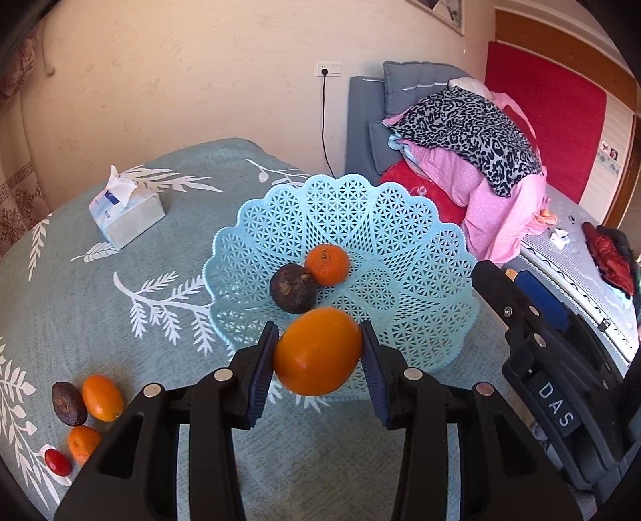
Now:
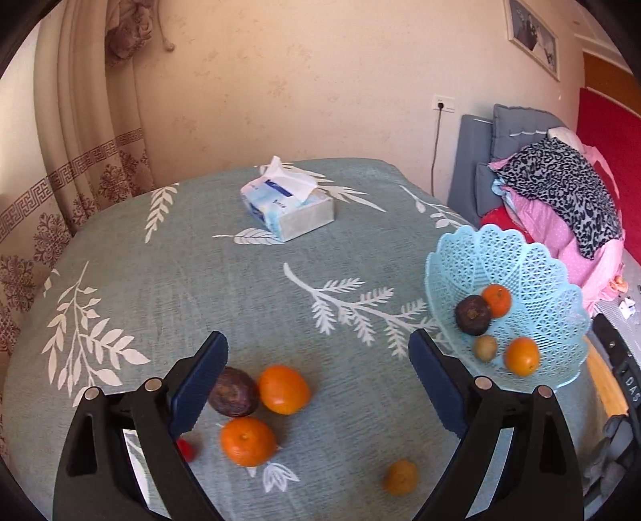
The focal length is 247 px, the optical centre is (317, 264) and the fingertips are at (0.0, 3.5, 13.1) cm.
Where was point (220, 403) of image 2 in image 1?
[61, 415]
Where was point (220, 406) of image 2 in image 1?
[62, 417]
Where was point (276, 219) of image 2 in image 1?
[104, 230]
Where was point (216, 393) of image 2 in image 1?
[56, 406]
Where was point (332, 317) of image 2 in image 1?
[145, 319]
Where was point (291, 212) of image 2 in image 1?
[115, 220]
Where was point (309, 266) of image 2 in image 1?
[133, 269]
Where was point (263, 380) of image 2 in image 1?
[84, 391]
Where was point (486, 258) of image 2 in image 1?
[319, 216]
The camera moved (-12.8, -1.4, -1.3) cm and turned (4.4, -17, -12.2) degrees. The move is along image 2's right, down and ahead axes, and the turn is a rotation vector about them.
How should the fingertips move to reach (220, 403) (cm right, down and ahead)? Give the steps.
Same point in image 1: (61, 415)
Lens distortion: too large to triangulate
Depth by eye ≈ 14.8 cm
Right of the camera ≈ -7.0 cm
Down from the camera ≈ 10.0 cm
Offset = (right, down, depth) − fingertips = (-7.0, 10.0, 14.8) − (0.0, 3.5, 13.1) = (-7.0, 6.5, 1.7) cm
If I closed now, would that point be between the fingertips? no
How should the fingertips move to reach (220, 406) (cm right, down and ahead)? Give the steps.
Same point in image 1: (62, 417)
Lens distortion: too large to triangulate
Depth by eye ≈ 14.8 cm
Right of the camera ≈ -7.1 cm
Down from the camera ≈ 10.3 cm
Offset = (right, down, depth) − fingertips = (-7.1, 10.3, 14.8) − (0.0, 3.5, 13.1) = (-7.1, 6.8, 1.7) cm
If I closed now, would that point be between the fingertips? no
